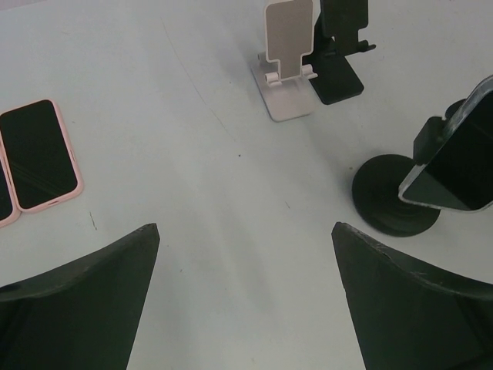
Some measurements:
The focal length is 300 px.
Is the black phone stand at pixel (337,84) closer to the image's right edge than to its left edge?
Yes
If someone blew on the pink case at pixel (78,190) from the side facing away from the middle of the photo, which way would it drift in the image, left or right?
Right
Were the photo reflected across its horizontal midline, where would the black phone stand at pixel (337,84) end up, left or right?
Right
